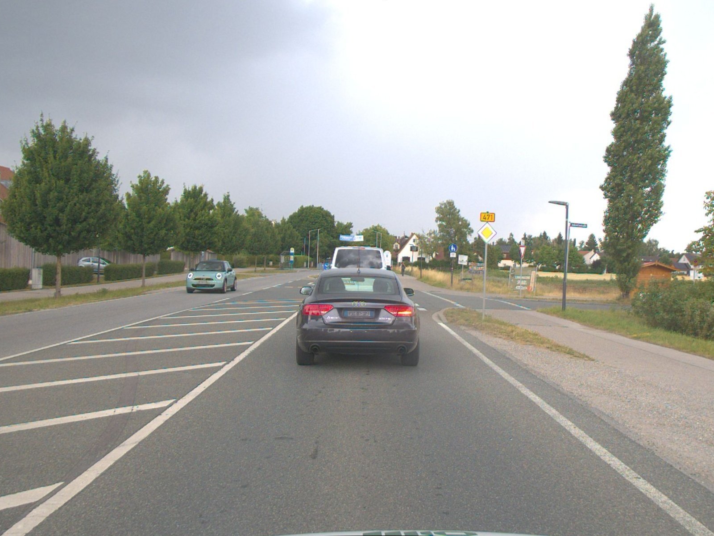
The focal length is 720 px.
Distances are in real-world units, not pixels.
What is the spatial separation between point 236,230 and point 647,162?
40769mm

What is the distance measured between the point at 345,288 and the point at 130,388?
3.10m

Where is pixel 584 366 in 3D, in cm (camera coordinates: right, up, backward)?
(375, -155, -1174)

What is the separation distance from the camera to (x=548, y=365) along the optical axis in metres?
11.6

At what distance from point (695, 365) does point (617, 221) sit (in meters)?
28.2

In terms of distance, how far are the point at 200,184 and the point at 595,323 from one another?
40869 mm

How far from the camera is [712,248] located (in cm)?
2383

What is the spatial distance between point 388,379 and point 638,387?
139 inches

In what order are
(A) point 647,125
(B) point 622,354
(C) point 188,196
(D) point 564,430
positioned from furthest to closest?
(C) point 188,196 → (A) point 647,125 → (B) point 622,354 → (D) point 564,430

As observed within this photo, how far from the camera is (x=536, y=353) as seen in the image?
42.5ft

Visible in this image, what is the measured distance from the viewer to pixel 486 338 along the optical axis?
50.1 ft

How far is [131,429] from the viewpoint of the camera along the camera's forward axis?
6.55 metres

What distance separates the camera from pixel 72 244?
32111mm

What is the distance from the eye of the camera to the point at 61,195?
102ft

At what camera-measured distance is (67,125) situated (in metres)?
32.4

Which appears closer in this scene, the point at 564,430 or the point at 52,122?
the point at 564,430

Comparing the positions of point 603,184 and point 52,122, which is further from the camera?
point 603,184

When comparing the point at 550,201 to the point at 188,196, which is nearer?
the point at 550,201

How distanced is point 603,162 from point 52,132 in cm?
2863

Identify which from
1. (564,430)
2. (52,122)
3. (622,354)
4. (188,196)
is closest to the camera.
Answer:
(564,430)

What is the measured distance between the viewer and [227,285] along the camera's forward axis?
110 feet

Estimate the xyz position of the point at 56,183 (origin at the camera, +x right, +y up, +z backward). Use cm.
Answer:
(-1282, 342, -3121)

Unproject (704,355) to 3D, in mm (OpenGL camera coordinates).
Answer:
(7311, -1753, -14914)
